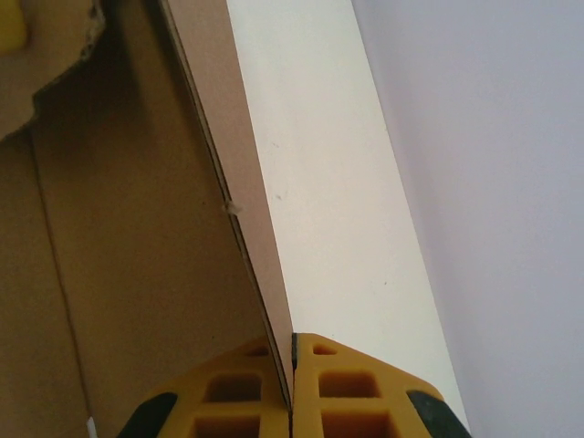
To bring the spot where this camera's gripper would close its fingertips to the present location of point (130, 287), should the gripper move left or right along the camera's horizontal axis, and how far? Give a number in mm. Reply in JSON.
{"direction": "left", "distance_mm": 54}

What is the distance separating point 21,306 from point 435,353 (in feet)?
1.46

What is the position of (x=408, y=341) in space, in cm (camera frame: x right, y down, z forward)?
(12.3, 13.2, 38.0)

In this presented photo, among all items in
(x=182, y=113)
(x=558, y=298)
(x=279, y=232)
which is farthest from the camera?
(x=558, y=298)

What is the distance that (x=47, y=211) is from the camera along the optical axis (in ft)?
0.38

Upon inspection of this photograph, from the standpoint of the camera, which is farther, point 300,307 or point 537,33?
point 537,33

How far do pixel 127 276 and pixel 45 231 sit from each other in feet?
0.11

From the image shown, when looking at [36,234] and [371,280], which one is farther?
[371,280]

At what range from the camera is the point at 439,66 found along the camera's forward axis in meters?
0.42

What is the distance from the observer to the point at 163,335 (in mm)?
111

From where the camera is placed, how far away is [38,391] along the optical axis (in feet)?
0.38

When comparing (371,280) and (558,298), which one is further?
(558,298)

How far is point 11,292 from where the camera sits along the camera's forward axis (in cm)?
11.5

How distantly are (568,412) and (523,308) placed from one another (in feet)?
0.46

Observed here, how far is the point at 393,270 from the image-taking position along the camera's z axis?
37.5 centimetres

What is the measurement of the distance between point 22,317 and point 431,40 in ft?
1.50

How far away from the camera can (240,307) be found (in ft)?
0.34

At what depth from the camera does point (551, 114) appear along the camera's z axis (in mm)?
373

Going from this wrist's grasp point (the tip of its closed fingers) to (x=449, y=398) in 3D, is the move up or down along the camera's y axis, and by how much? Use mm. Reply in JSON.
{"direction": "down", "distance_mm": 202}

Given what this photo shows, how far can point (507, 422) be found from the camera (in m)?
0.49

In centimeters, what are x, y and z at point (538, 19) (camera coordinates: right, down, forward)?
(24.8, -20.2, 35.8)

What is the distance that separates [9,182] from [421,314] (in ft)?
1.34

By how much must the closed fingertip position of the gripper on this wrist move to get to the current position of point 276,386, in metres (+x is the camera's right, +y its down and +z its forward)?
(-0.004, -0.005, -0.028)

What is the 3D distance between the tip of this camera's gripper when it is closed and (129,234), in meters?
0.06

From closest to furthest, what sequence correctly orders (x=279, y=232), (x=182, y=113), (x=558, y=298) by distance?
(x=182, y=113) → (x=279, y=232) → (x=558, y=298)

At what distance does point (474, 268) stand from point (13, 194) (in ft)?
1.58

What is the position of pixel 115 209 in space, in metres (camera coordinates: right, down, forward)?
(-0.056, -0.003, 0.112)
